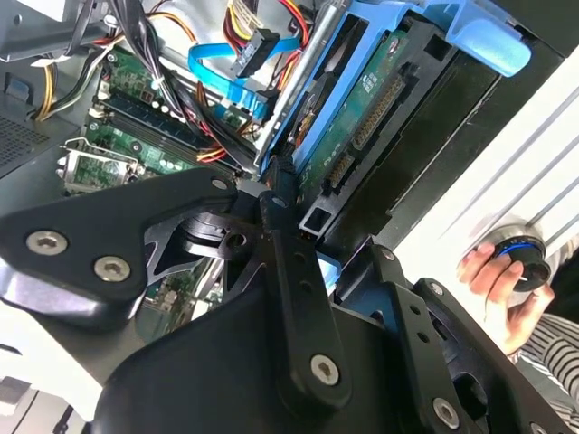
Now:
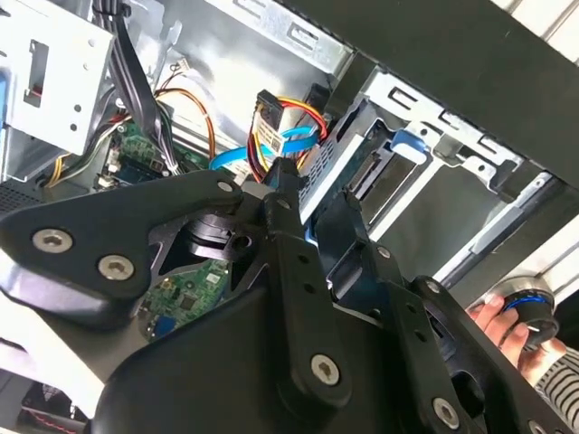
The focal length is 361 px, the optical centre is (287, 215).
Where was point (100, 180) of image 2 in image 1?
[91, 110]
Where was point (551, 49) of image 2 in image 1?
out of view
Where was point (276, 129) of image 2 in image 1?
[254, 12]
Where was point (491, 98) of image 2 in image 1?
out of view
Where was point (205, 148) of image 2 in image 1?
[195, 81]
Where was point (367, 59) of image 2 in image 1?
out of view
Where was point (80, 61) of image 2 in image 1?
out of view
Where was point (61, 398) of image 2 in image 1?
hidden
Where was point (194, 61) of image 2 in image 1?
out of view
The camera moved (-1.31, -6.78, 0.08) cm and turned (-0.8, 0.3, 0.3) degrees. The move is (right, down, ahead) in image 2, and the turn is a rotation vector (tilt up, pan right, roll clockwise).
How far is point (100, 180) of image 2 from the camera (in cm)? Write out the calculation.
In image 1: (91, 110)
Lens distortion: small
Corrected for the turn = (91, 110) rotated by (0.8, -0.3, -0.3) degrees = (87, 105)
Shift in y = 105 − 180 = -75 px
Pixels from centre = 105 − 215 = -110 px
Depth = (focal length × move down − pixels from centre × move ahead) ÷ shift = (361 × (-6.78) − (-110) × 0.08) ÷ (-75) = (-2447.58 − (-8.8)) ÷ (-75) = -2438.78 ÷ (-75) = 32.5 cm
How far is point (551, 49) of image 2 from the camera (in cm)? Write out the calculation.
In image 1: out of view, so can't triangulate
Depth ≈ 12.9 cm
